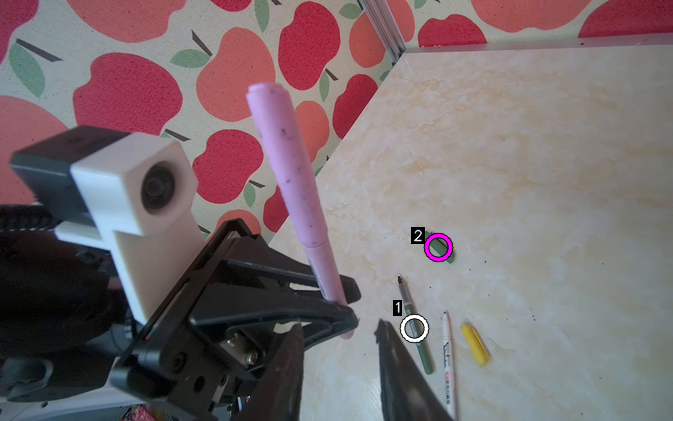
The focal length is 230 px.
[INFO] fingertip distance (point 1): 27.9 cm
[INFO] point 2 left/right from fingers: 15.2 cm right
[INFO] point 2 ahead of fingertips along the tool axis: 22.3 cm
